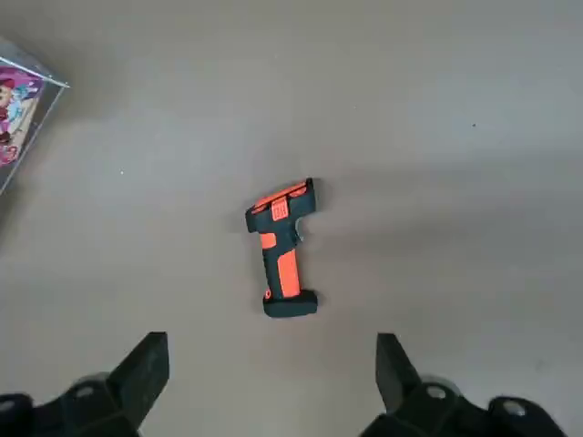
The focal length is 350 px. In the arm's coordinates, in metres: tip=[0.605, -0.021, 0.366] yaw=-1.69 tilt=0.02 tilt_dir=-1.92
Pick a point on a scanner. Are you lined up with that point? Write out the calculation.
Scanner: pixel (281, 248)
Going straight down, the gripper lands at: (286, 228)
Offset right in the image ≈ -0.007 m
Offset up in the image ≈ -0.028 m
Image right, in the arm's axes = (cos(yaw), sin(yaw)) = (cos(-1.69), sin(-1.69)) = (-0.119, -0.993)
Image up, in the arm's axes = (-sin(yaw), cos(yaw)) = (0.993, -0.119)
Move = offset right * image right + offset up * image up = -0.007 * (-0.119, -0.993) + (-0.028) * (0.993, -0.119) = (-0.027, 0.010) m
Target = tip + move = (0.605, -0.021) + (-0.027, 0.010) = (0.578, -0.011) m
Distance to move = sqrt((-0.027)^2 + 0.010^2) = 0.029 m
Lined up (within 0.02 m)? 0.029 >= 0.02, so no
